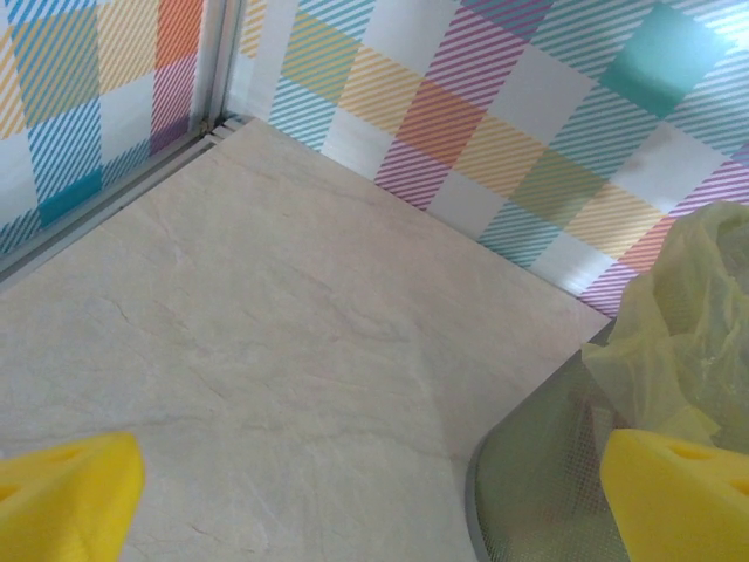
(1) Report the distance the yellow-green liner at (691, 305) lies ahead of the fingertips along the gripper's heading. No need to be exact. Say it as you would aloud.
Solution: One hundred twenty-nine millimetres
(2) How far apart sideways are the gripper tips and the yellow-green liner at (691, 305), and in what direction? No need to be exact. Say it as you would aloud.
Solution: One hundred sixty millimetres to the right
